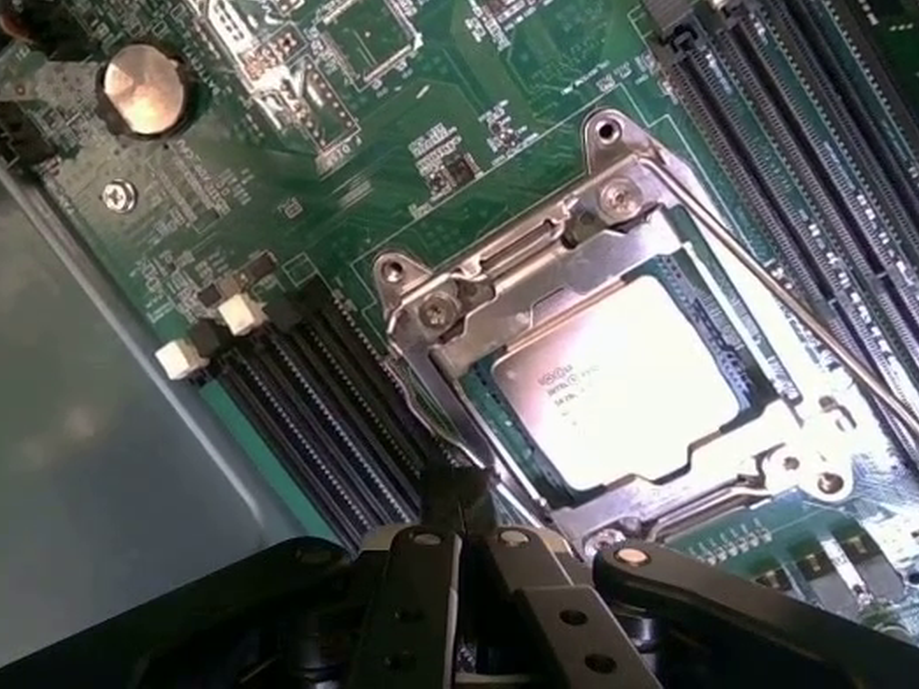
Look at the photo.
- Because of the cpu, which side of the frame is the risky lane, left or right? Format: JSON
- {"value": "right"}
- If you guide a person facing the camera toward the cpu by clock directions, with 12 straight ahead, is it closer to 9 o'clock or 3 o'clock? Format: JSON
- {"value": "9 o'clock"}
